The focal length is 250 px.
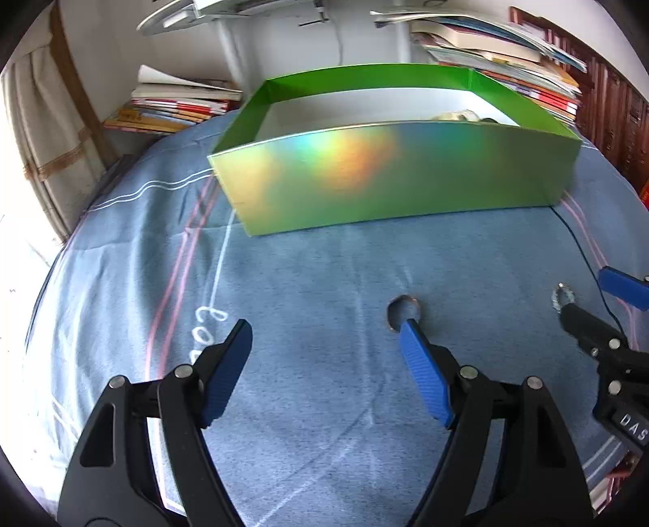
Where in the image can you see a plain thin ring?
[402, 311]

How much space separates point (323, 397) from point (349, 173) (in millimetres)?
122

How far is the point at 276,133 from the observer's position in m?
0.263

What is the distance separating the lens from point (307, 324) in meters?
0.136

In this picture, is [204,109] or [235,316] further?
[204,109]

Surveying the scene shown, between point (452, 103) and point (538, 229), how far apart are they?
221mm

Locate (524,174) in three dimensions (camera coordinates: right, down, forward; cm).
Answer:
(14.6, -6.0, 13.1)

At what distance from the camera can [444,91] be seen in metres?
0.250

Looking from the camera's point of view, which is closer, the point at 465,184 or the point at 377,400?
the point at 377,400

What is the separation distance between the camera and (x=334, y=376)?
0.380ft

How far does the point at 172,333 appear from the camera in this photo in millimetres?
142

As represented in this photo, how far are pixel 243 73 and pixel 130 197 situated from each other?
1.104 feet

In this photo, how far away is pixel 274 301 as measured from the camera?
0.148 m

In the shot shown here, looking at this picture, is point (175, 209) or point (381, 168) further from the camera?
point (175, 209)

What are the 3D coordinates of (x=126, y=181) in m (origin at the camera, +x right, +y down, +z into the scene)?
(-0.364, -0.141, 0.338)

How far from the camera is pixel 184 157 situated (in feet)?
1.039

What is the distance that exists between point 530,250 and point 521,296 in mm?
43

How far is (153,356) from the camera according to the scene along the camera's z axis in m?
0.132
